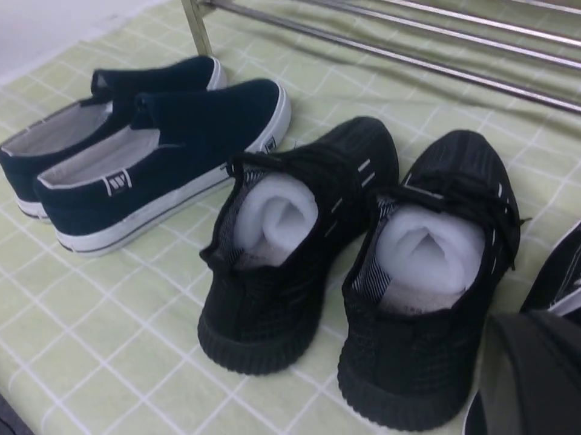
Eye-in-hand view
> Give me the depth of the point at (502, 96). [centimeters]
57.7 centimeters or so.
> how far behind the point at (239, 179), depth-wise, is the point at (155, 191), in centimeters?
My estimate is 8.4 centimeters.
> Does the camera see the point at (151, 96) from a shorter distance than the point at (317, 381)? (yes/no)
No.
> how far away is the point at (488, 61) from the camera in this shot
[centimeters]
62.7 centimeters, roughly.
